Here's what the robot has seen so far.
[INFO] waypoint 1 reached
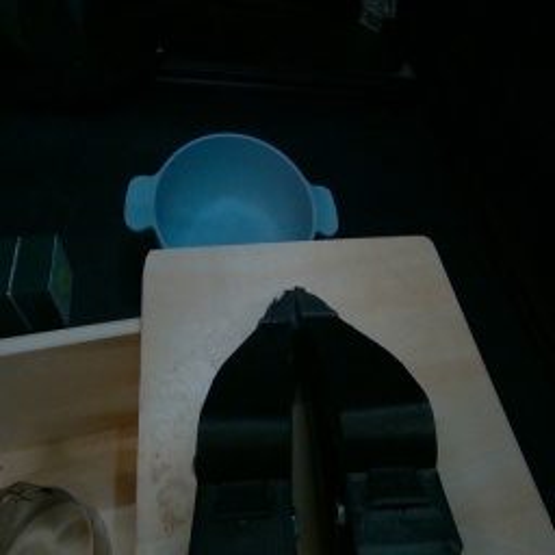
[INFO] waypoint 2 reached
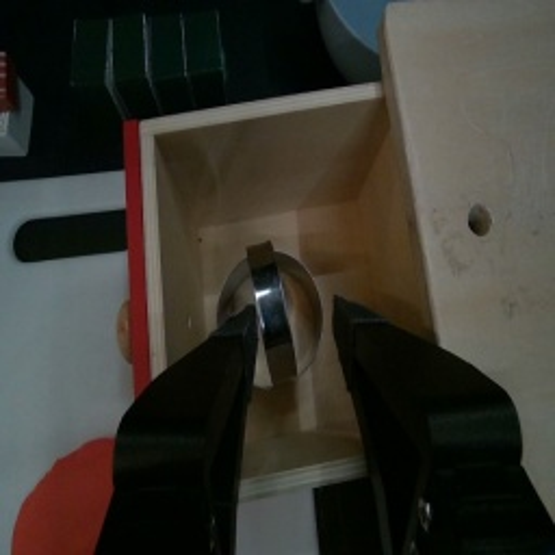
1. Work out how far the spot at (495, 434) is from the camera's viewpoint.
0.071 meters.
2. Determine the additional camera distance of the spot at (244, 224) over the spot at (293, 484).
It's 0.089 meters farther away.
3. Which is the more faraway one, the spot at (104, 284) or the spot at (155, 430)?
Probably the spot at (104, 284).
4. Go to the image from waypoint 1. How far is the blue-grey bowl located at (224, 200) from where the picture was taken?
I'd estimate 0.312 meters.
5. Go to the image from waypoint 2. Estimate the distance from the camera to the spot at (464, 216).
The depth is 0.131 meters.
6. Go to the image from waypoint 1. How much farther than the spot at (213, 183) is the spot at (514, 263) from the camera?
Estimated 0.058 meters.
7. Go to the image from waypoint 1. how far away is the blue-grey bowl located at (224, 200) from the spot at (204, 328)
About 0.187 meters, straight-line.
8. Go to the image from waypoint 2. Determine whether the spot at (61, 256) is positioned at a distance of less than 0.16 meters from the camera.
No
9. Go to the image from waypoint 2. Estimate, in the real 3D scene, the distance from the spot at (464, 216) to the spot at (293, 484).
I'd say 0.105 meters.
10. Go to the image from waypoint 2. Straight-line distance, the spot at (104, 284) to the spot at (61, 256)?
Around 0.035 meters, point to point.
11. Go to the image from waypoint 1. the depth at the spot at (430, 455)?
Looks like 0.071 meters.
